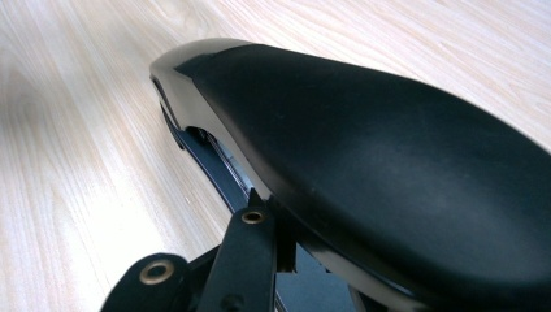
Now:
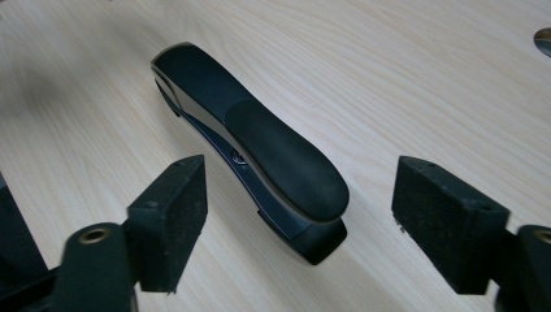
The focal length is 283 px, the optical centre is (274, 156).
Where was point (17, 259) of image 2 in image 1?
out of view
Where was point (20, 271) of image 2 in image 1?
out of view
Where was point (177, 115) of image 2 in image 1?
[180, 147]
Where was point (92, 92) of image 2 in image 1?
[83, 107]
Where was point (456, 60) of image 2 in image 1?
[542, 114]
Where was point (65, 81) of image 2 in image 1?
[54, 90]
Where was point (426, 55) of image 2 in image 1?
[501, 103]
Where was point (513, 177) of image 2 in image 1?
out of view
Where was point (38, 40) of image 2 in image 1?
[34, 40]
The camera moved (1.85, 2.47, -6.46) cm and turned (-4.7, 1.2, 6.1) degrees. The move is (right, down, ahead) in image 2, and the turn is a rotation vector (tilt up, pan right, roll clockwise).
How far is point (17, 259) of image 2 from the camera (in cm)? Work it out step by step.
Match in image 1: out of view, so can't triangulate
Depth ≈ 25.2 cm
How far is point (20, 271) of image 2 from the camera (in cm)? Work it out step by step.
Match in image 1: out of view, so can't triangulate
Depth ≈ 24.8 cm
